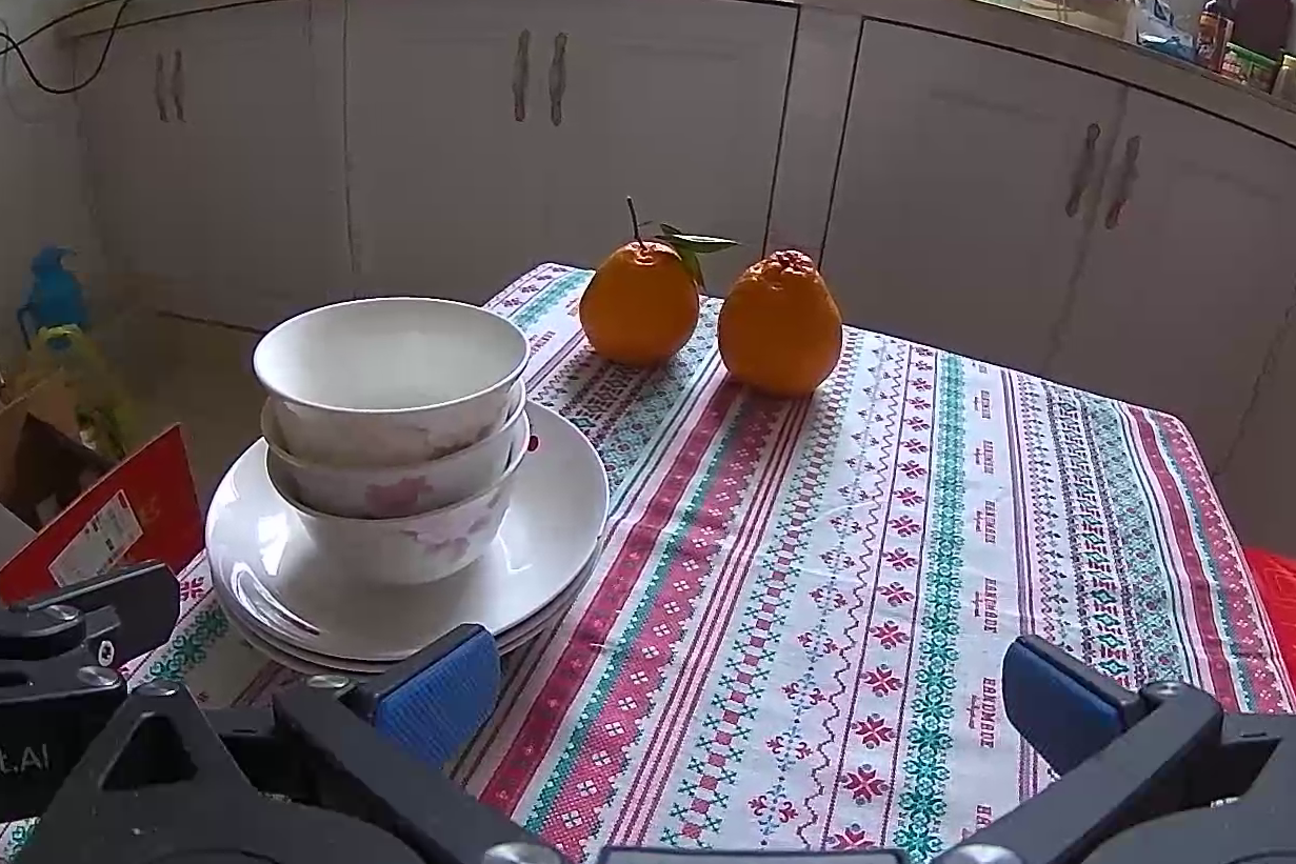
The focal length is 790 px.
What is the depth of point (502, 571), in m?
0.32
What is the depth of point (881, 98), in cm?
101.8
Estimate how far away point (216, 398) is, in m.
1.38
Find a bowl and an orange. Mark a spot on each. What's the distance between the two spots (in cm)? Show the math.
Bowl: pixel (373, 382), depth ≈ 31.2 cm
Orange: pixel (782, 329), depth ≈ 48.6 cm
Difference in the image plane ≈ 18.9 cm
Depth difference = 48.6 − 31.2 = 17.4 cm
Distance = √(difference in the image plane² + depth difference²) = √(18.9² + 17.4²) = 25.7 cm
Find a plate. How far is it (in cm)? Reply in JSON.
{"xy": [285, 586], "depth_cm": 29.2}
